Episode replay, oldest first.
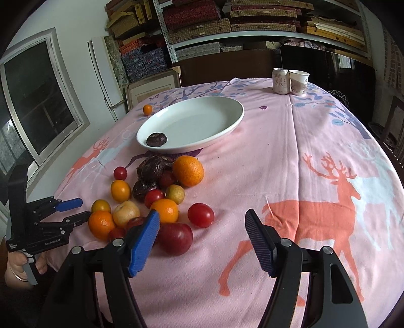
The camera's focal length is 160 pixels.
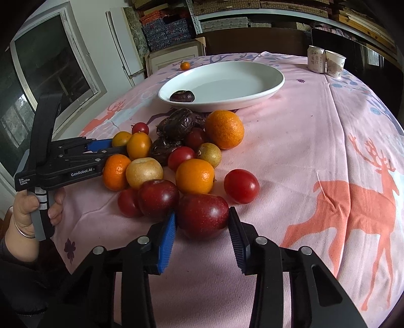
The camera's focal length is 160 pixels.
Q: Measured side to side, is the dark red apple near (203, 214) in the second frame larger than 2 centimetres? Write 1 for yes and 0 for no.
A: 1
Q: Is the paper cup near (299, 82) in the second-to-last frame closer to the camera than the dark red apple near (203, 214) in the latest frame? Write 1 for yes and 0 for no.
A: 0
